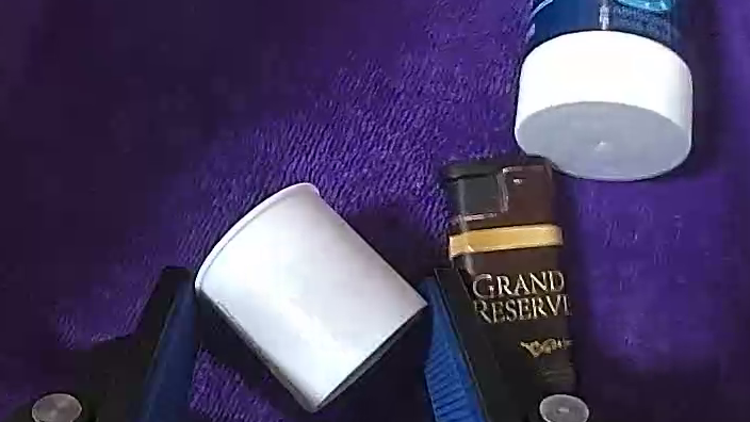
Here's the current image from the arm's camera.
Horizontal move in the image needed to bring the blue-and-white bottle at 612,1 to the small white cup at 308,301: left.
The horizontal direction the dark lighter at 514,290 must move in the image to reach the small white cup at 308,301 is left.
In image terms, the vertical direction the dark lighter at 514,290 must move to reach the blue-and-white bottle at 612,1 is up.
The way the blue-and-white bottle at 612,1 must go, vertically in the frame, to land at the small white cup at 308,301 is down.
